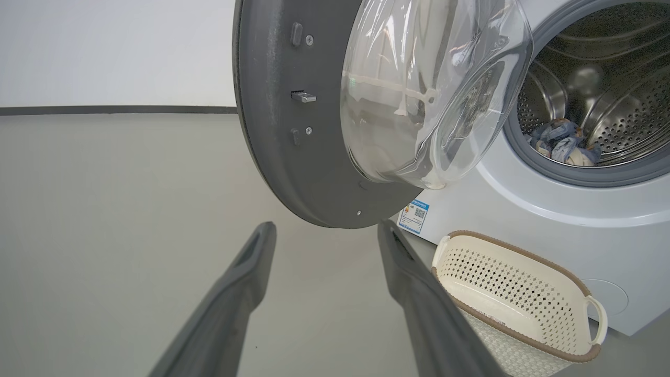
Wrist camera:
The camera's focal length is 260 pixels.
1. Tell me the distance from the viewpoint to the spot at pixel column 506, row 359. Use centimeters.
Around 40.8 centimetres
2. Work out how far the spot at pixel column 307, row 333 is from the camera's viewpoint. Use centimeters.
Around 49.7 centimetres
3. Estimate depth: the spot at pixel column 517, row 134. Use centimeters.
Around 49.2 centimetres
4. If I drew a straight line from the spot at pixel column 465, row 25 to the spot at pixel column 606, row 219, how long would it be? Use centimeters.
Around 50.2 centimetres
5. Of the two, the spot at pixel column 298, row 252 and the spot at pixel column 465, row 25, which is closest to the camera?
The spot at pixel column 465, row 25
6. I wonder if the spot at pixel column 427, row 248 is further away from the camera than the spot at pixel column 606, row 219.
Yep
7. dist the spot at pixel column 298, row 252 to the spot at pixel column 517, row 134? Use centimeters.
Around 56.6 centimetres
